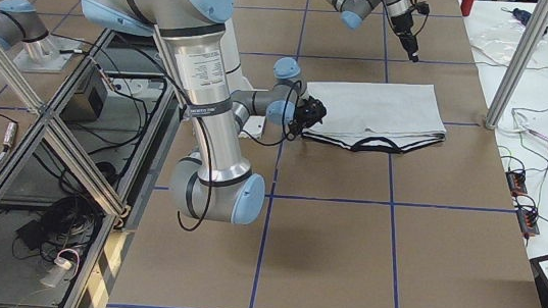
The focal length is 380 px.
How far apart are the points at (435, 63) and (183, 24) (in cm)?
133.8
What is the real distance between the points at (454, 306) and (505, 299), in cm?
14.7
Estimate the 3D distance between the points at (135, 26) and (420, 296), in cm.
91.6
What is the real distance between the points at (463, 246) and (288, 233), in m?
0.539
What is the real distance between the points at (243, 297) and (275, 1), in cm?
164.0
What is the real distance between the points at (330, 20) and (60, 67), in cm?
126.2
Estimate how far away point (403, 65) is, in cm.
168.0
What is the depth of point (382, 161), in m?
1.348
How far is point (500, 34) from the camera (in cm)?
198.2
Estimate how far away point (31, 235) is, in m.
1.982
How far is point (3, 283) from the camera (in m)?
1.856
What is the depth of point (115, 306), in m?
1.034
